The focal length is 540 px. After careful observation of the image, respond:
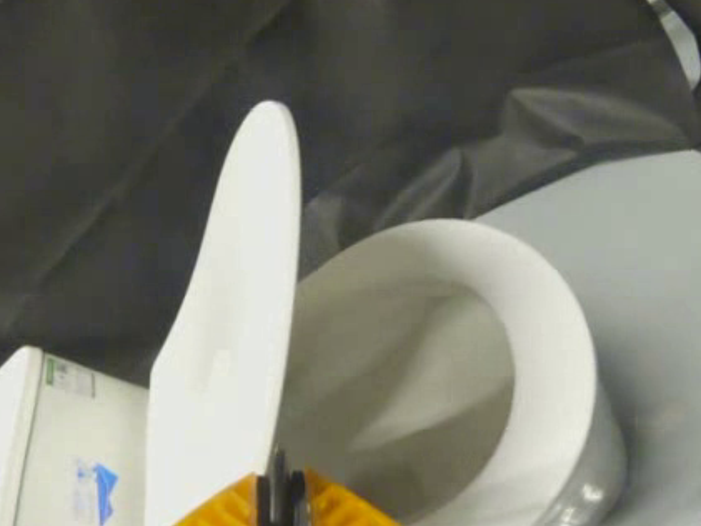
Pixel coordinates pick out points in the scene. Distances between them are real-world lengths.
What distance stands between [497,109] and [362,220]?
402mm

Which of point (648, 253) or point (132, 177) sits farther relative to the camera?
point (132, 177)

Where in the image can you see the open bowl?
(531, 357)

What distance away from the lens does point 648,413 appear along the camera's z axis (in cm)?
54.2

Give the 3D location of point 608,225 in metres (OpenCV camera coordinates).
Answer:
(0.413, -0.067, 0.781)

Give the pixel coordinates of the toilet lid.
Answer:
(235, 315)

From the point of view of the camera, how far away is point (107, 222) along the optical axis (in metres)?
1.010

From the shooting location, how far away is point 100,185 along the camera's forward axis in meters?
0.944

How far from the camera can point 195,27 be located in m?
0.784

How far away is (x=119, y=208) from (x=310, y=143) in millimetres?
409

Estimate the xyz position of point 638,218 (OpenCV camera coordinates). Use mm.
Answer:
(453, -77, 749)

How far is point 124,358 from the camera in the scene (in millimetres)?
1336

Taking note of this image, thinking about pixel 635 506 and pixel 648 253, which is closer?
pixel 635 506

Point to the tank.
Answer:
(32, 490)

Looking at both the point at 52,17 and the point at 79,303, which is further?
the point at 79,303

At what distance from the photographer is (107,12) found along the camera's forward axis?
2.343ft

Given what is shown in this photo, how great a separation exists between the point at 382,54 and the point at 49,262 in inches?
33.20

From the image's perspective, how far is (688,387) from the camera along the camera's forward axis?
1.737 feet

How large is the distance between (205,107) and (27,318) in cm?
75.3

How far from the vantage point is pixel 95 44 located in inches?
29.43
